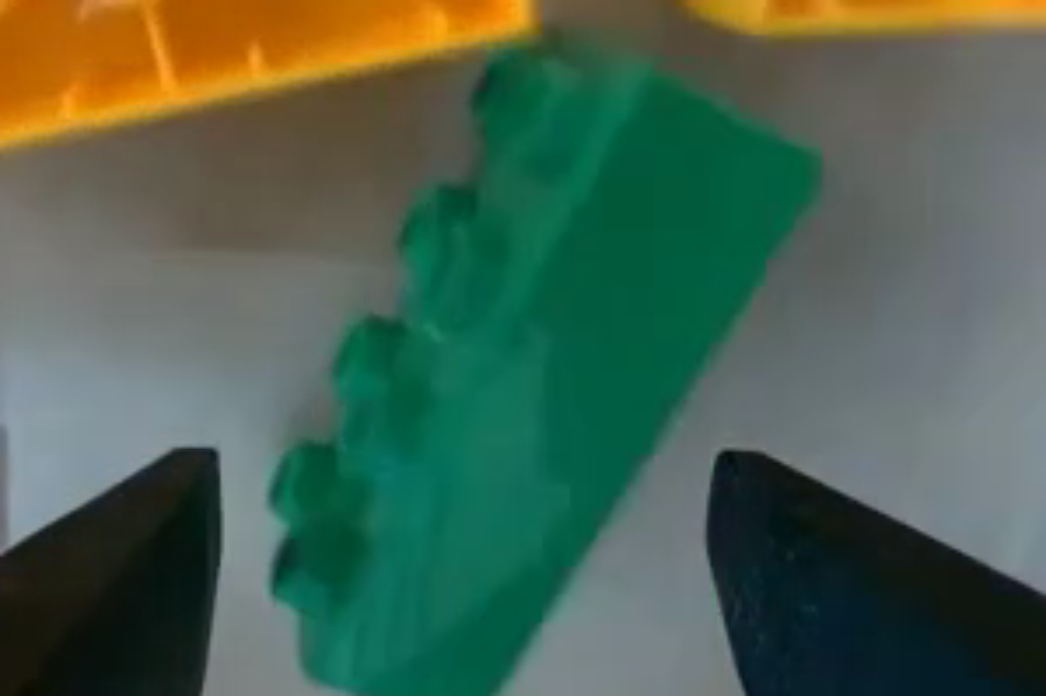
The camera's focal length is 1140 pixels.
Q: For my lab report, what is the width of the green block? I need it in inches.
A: 1.3
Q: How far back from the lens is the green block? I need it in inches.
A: 4.1
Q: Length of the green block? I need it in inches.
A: 2.6
